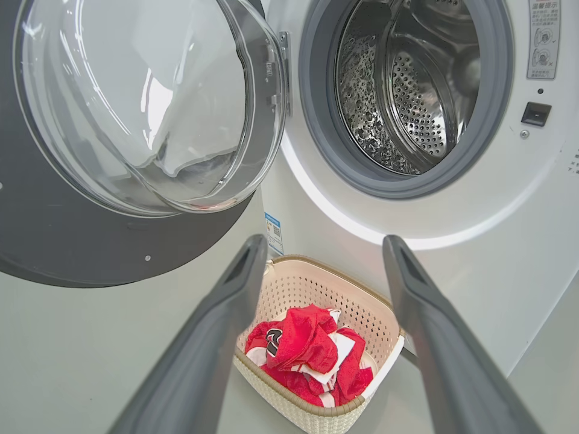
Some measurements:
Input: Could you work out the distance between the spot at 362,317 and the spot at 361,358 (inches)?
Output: 3.0
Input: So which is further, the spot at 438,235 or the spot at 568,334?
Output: spot at 568,334
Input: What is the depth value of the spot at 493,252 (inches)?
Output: 12.9
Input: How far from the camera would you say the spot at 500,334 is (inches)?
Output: 13.9
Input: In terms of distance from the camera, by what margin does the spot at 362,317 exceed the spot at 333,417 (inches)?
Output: 6.9
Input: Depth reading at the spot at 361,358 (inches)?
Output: 19.8
